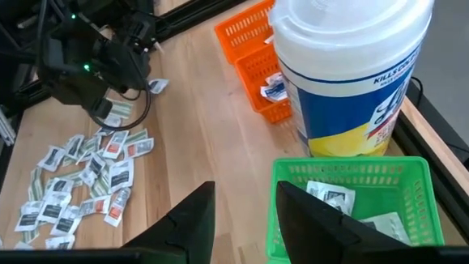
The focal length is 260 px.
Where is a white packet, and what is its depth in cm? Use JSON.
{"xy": [114, 217], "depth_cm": 42.1}
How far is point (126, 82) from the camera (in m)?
0.40
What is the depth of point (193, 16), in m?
0.59
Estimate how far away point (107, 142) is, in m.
0.51
